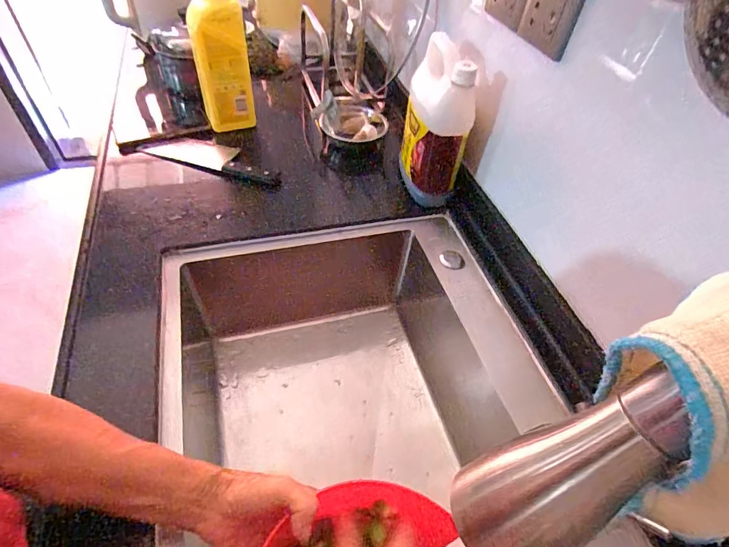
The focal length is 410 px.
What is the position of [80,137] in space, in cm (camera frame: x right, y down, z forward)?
(-138.2, -66.0, 201.4)

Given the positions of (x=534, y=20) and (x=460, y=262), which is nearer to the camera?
(x=534, y=20)

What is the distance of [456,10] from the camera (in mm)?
861

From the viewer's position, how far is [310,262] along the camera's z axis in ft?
2.225

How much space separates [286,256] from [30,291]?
1668 mm

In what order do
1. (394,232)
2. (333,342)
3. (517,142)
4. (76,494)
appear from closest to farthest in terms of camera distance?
(76,494), (517,142), (394,232), (333,342)

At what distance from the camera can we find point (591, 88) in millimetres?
484

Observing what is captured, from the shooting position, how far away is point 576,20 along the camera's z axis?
439mm

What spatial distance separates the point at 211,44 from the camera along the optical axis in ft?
2.316

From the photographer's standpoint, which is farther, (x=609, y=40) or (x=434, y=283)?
(x=434, y=283)

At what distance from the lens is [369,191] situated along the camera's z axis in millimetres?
797

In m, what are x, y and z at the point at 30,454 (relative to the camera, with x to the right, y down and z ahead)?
(-0.246, 0.133, 0.303)

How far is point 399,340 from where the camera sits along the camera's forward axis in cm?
74.8

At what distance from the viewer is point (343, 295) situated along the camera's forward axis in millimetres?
750

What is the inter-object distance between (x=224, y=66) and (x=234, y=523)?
69.2 centimetres

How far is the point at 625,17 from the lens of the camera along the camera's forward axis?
0.415 metres

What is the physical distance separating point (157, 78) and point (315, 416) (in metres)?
0.845

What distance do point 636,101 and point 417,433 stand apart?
526mm

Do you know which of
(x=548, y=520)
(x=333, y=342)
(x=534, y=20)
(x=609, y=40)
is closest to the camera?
(x=548, y=520)

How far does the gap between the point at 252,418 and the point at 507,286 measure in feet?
1.491

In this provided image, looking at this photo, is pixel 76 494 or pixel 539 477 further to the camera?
pixel 76 494

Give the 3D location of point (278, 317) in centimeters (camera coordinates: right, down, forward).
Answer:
(-15.5, 7.8, 74.0)

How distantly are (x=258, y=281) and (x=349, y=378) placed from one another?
22.3cm
